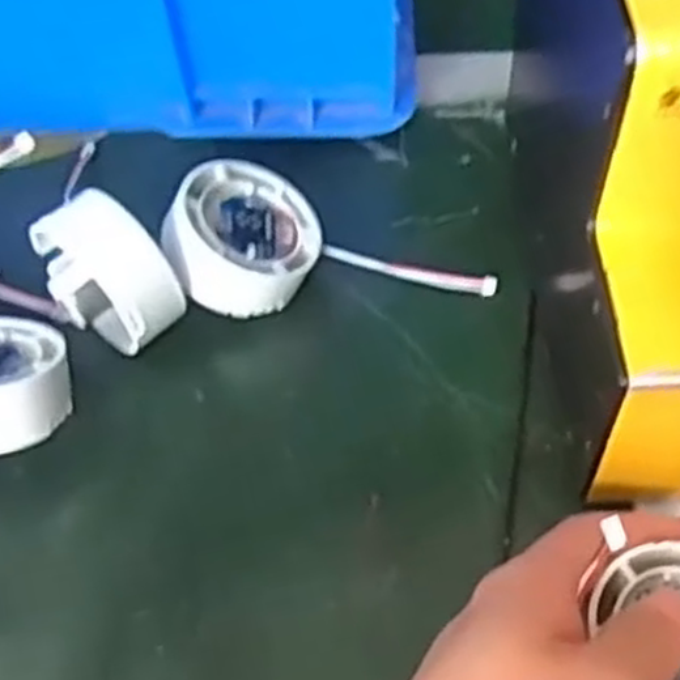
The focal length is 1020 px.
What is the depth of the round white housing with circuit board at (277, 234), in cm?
38.0
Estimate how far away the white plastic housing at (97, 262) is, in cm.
35.6
